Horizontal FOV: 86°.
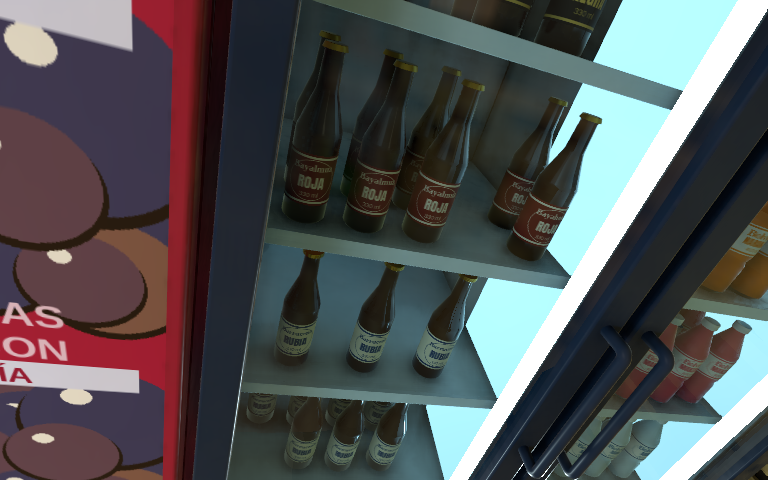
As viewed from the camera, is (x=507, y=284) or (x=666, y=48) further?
(x=507, y=284)

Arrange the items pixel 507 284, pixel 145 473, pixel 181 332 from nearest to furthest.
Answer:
pixel 181 332 → pixel 145 473 → pixel 507 284

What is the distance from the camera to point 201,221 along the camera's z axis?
1.508 feet

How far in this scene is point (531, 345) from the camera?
0.703m

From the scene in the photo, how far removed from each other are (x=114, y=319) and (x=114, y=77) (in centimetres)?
26.0

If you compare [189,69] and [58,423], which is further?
[58,423]

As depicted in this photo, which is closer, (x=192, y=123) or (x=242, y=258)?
(x=192, y=123)

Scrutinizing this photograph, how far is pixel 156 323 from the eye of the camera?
1.520 ft

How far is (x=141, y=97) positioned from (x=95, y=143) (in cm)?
6.0

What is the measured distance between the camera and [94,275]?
0.422 m

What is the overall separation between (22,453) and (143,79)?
0.536 meters

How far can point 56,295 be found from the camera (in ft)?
1.405

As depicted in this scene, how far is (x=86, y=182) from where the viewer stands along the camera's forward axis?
1.222 ft

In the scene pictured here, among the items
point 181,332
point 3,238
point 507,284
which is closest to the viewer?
point 3,238

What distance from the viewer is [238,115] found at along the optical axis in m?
0.360

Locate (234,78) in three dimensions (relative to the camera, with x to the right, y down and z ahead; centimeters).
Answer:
(-12.4, -13.4, 34.5)

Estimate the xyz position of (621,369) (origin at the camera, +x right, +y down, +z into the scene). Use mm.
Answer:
(304, 166, 533)

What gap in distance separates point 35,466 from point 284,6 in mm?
668

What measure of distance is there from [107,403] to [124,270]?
0.694 feet

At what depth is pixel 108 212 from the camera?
389 millimetres

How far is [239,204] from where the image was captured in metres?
0.403

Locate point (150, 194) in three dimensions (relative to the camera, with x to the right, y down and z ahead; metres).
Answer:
(-0.217, -0.042, 0.386)

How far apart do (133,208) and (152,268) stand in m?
0.069
